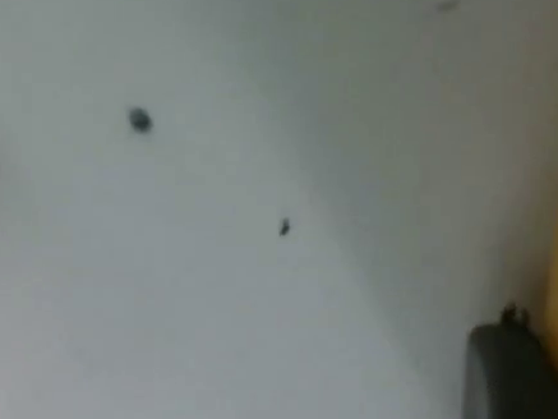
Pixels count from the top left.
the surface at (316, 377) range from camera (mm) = 128
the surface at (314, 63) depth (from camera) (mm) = 120
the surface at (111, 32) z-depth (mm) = 121
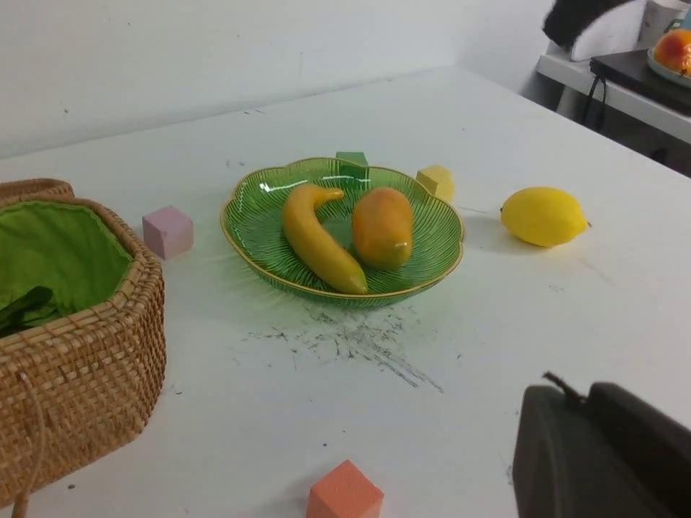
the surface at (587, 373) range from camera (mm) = 588
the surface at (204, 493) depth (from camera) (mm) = 447
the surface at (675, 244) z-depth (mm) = 798
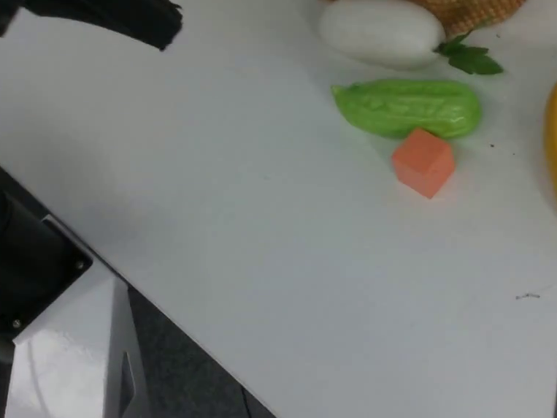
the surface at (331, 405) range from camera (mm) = 467
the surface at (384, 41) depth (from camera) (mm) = 590
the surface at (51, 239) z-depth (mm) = 579
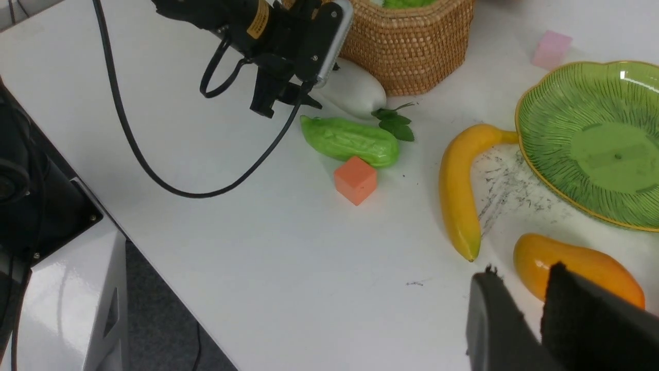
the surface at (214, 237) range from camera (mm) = 532
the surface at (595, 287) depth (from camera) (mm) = 97
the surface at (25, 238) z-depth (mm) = 516
